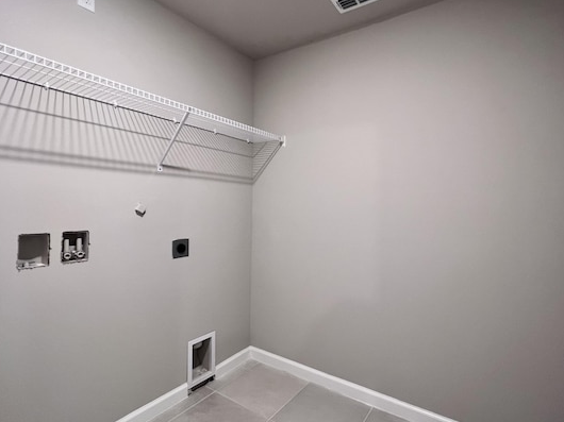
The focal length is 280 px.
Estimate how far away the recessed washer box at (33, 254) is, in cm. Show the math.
Endpoints: (32, 233), (32, 269)
True size ≈ 16.4 cm
Size in pixels = 269 − 233 = 36 px
Depth = focal length × true size / size in pixels = 280 × 16.4 / 36 = 127.6 cm
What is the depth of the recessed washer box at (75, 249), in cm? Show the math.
Endpoints: (75, 230), (75, 262)
True size ≈ 15.4 cm
Size in pixels = 262 − 230 = 32 px
Depth = focal length × true size / size in pixels = 280 × 15.4 / 32 = 134.8 cm
